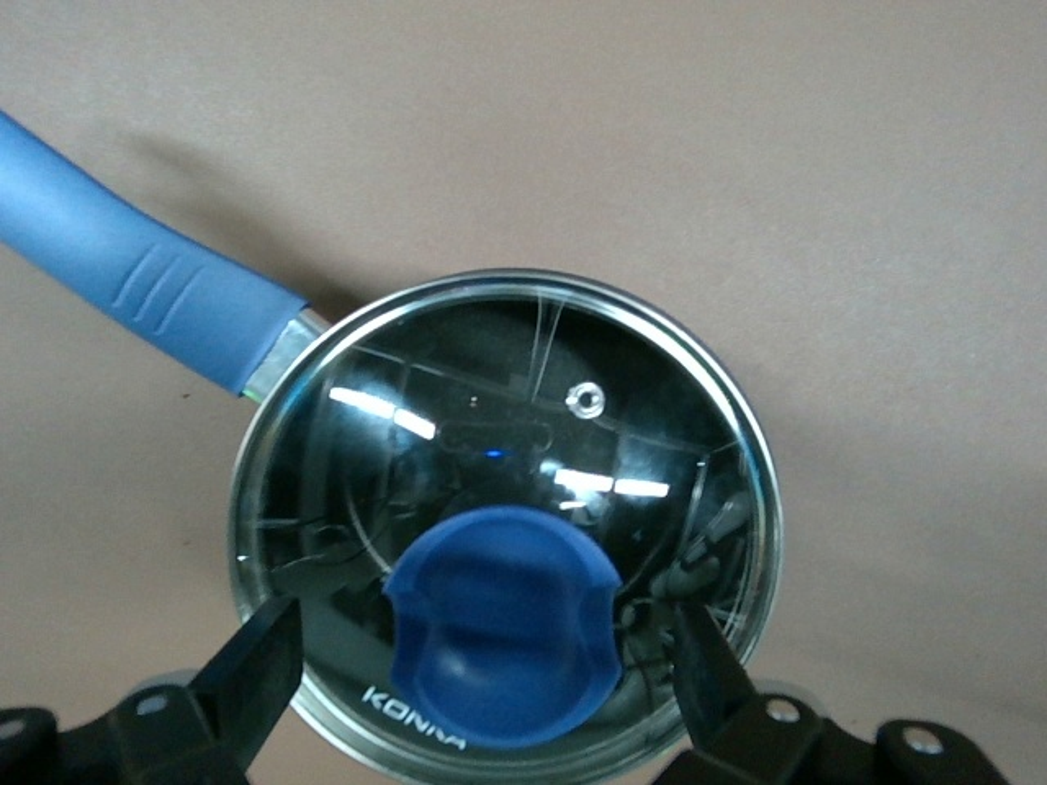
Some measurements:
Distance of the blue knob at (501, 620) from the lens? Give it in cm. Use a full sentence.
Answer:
The camera sees the blue knob at (501, 620) at a depth of 15.3 cm.
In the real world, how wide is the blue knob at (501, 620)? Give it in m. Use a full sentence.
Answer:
Measured across, the blue knob at (501, 620) comes to 0.053 m.
